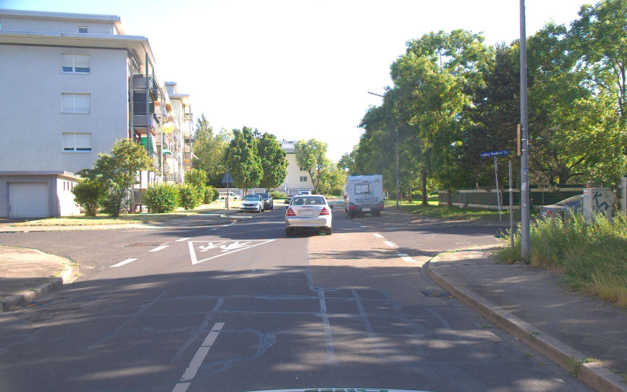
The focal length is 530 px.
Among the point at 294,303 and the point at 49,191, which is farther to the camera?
the point at 49,191

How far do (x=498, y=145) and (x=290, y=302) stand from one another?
21.6 meters

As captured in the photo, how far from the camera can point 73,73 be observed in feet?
127

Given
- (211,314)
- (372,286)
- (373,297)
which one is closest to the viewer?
(211,314)

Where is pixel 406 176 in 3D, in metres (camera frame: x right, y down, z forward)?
(7.07, -1.29, 42.59)

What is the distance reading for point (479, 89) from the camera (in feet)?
93.5

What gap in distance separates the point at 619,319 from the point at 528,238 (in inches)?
170

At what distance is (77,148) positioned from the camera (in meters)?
38.9

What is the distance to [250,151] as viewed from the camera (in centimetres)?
7266

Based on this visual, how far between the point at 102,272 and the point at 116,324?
5474 millimetres

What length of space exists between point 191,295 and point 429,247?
845 cm

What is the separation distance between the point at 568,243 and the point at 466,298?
356 centimetres

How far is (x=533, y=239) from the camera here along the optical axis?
11.9 metres

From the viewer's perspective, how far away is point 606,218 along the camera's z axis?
14439 millimetres

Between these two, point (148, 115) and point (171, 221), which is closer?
point (171, 221)

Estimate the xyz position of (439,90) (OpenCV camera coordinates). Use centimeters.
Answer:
(708, -574, 3095)

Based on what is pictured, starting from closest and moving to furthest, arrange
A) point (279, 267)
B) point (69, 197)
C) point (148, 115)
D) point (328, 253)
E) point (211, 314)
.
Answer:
point (211, 314)
point (279, 267)
point (328, 253)
point (69, 197)
point (148, 115)

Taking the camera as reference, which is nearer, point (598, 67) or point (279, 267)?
point (279, 267)

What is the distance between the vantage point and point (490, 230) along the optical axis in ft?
66.0

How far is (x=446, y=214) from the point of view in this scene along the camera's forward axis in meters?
28.9

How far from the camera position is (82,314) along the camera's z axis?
7.39 meters

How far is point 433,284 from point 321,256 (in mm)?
3910

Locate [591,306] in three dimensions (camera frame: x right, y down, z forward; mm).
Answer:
(3574, 1426, 6915)
